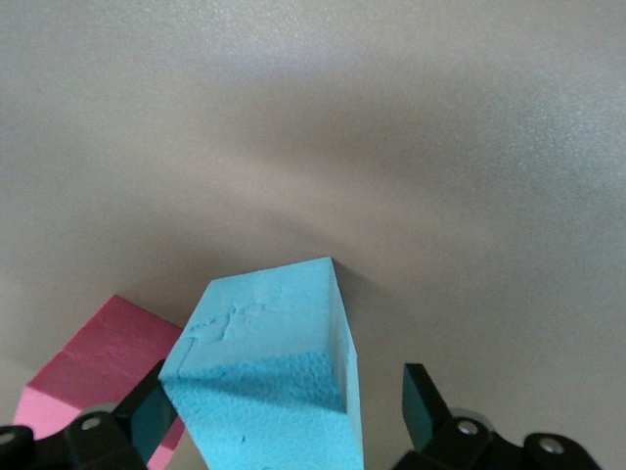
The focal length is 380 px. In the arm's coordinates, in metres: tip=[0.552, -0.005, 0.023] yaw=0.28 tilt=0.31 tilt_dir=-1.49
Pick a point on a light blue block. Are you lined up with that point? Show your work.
Light blue block: pixel (259, 379)
Where the gripper would land: (292, 382)
Error right in the picture: about -0.006 m
Error up in the picture: about 0.030 m
Picture right, in the arm's axes = (cos(yaw), sin(yaw)) = (cos(0.28), sin(0.28)) = (0.961, 0.276)
Picture up, in the arm's axes = (-sin(yaw), cos(yaw)) = (-0.276, 0.961)
Move = error right * picture right + error up * picture up = -0.006 * (0.961, 0.276) + 0.030 * (-0.276, 0.961) = (-0.014, 0.027) m
Goal = tip + move = (0.552, -0.005) + (-0.014, 0.027) = (0.538, 0.022) m
Length of the move = sqrt((-0.014)^2 + 0.027^2) = 0.030 m
Lined up (within 0.02 m)? 0.030 >= 0.02, so no
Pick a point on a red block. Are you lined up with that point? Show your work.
Red block: pixel (124, 340)
Where the gripper would land: (292, 382)
Error right in the picture: about -0.077 m
Error up in the picture: about 0.014 m
Picture right, in the arm's axes = (cos(yaw), sin(yaw)) = (cos(0.28), sin(0.28)) = (0.961, 0.276)
Picture up, in the arm's axes = (-sin(yaw), cos(yaw)) = (-0.276, 0.961)
Move = error right * picture right + error up * picture up = -0.077 * (0.961, 0.276) + 0.014 * (-0.276, 0.961) = (-0.078, -0.008) m
Goal = tip + move = (0.552, -0.005) + (-0.078, -0.008) = (0.474, -0.013) m
Length of the move = sqrt((-0.078)^2 + (-0.008)^2) = 0.078 m
Lined up (within 0.02 m)? 0.078 >= 0.02, so no
